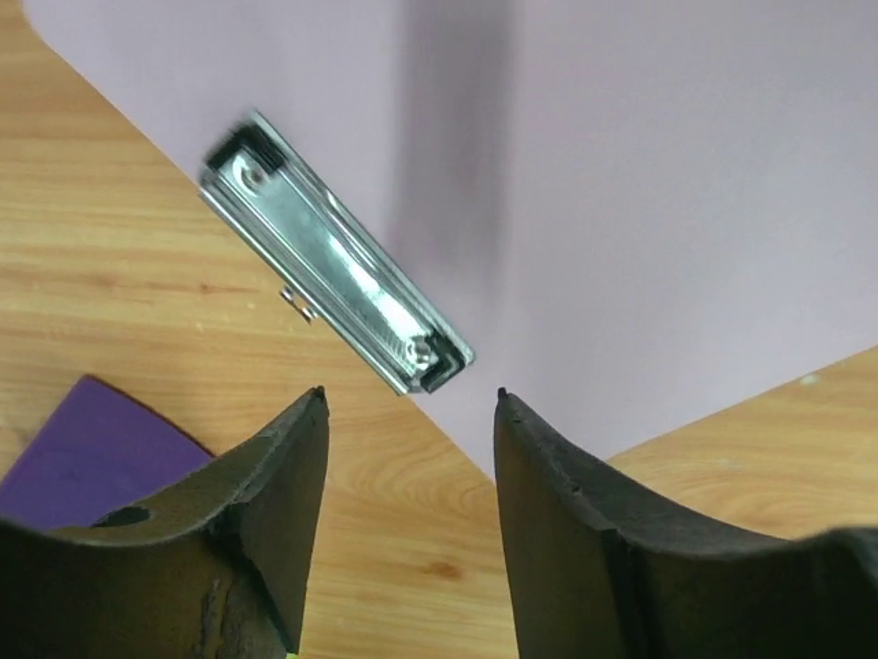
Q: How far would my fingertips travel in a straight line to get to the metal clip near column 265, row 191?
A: About 7.6 cm.
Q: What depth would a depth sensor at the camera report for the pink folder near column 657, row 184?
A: About 15.2 cm.
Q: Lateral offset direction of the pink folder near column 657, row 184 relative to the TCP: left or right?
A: Right.
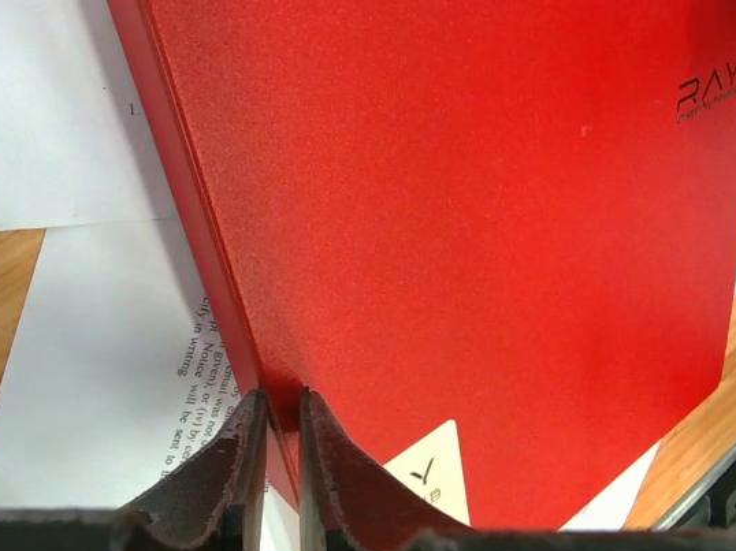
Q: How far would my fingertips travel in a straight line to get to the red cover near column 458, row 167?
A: About 7.7 cm.
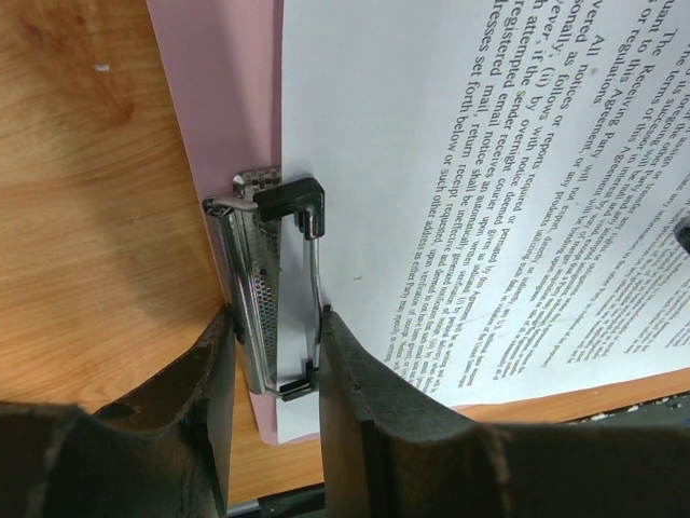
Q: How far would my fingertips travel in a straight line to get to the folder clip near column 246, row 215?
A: About 4.9 cm.
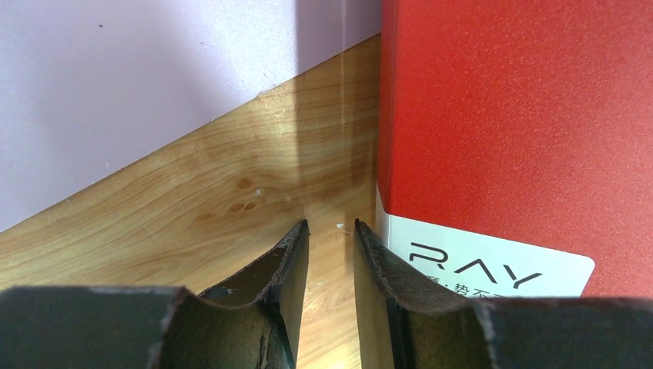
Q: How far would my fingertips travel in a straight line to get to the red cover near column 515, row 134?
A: About 8.4 cm.
